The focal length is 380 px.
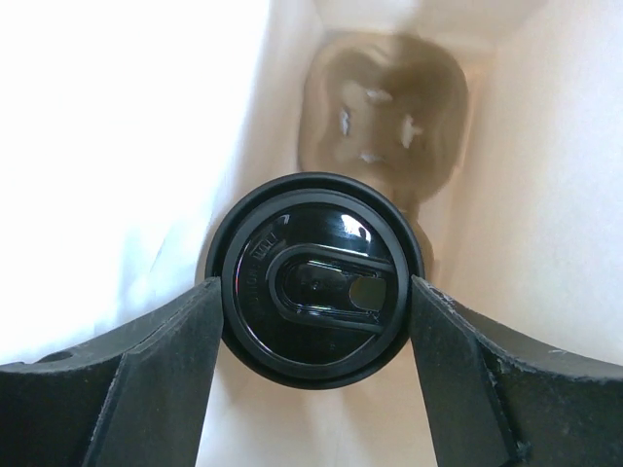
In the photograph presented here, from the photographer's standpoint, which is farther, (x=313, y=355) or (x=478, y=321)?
(x=313, y=355)

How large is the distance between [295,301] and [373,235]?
3.8cm

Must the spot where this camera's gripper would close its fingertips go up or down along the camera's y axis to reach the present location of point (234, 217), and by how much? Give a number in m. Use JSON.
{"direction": "up", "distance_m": 0.026}

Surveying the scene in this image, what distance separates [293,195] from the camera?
143mm

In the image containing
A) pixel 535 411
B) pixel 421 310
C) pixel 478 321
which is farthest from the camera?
pixel 421 310

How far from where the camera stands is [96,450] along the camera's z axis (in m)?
0.07

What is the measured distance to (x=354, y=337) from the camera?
145 millimetres

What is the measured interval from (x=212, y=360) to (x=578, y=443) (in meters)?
0.11

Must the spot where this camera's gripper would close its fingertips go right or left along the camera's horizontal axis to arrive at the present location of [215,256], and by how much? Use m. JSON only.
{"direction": "left", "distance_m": 0.038}

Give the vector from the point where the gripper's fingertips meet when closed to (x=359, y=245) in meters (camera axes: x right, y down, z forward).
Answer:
(0.017, -0.016, -0.005)

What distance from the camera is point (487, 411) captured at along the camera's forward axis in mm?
79

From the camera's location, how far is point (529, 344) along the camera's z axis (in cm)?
8.2

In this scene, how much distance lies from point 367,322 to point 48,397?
0.354 ft

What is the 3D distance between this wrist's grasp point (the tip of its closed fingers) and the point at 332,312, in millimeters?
13

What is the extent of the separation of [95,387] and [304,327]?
88 millimetres

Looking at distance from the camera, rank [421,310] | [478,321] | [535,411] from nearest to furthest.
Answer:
[535,411], [478,321], [421,310]

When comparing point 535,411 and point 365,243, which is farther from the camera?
point 365,243

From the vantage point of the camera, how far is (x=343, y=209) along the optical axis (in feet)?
0.47

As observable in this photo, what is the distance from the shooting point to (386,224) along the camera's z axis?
145 mm

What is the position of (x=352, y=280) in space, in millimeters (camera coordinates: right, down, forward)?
(13, 15, 144)

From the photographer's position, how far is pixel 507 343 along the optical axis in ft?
0.27

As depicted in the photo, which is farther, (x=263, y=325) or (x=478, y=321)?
(x=263, y=325)

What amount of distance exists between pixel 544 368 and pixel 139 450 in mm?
80

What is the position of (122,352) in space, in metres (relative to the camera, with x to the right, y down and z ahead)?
(-0.039, 0.022, 0.075)

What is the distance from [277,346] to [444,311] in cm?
6.7

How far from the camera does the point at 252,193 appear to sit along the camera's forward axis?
145 mm

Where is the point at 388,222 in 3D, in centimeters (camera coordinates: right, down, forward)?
(2.7, -0.7, 14.6)
